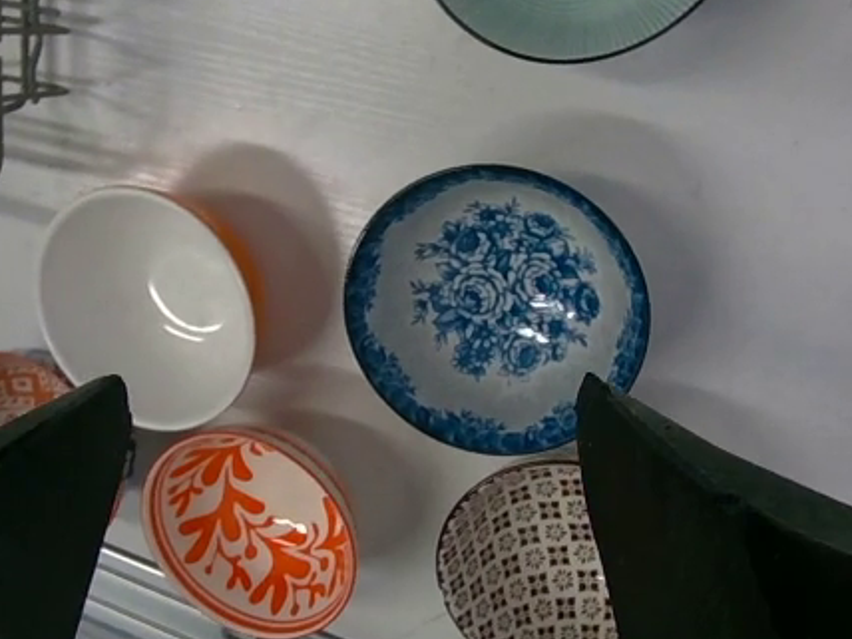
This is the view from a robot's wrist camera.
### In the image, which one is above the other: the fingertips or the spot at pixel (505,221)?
The spot at pixel (505,221)

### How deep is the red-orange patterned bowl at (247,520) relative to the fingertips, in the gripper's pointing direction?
97mm

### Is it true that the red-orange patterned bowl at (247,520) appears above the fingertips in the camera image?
No

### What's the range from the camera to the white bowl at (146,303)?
413mm

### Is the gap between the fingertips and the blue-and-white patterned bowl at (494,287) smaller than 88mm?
No

